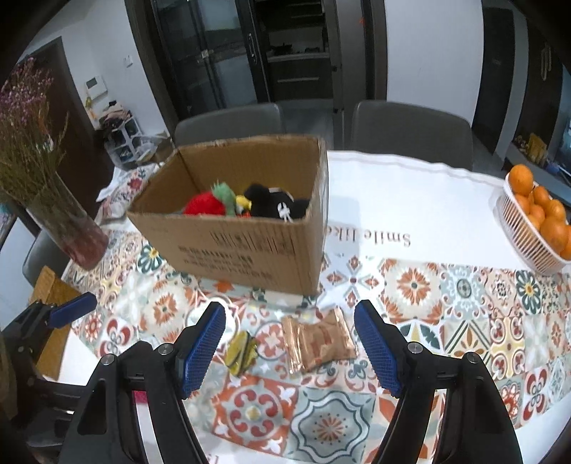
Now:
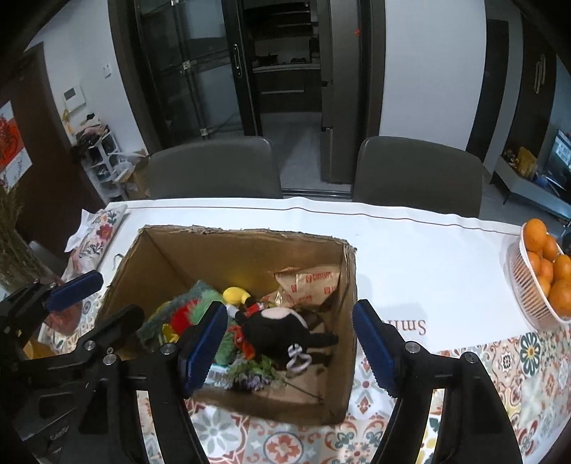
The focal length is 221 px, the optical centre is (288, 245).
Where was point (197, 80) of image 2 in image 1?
[215, 69]
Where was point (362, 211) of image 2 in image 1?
[354, 156]
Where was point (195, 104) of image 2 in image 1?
[214, 90]
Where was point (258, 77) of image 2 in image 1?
[273, 66]
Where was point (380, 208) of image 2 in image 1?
[371, 156]
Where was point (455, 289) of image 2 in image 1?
[440, 216]
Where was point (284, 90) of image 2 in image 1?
[299, 79]
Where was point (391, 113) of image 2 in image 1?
[396, 94]
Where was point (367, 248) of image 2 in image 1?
[358, 185]
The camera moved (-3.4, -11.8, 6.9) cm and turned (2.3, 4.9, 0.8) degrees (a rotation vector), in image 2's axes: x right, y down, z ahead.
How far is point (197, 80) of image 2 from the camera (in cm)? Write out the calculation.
Same point in image 1: (215, 69)
Lens distortion: too large to triangulate
Depth ≈ 98.1 cm
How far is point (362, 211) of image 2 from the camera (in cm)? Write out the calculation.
Same point in image 1: (354, 156)
Lens distortion: too large to triangulate
Depth ≈ 41.8 cm
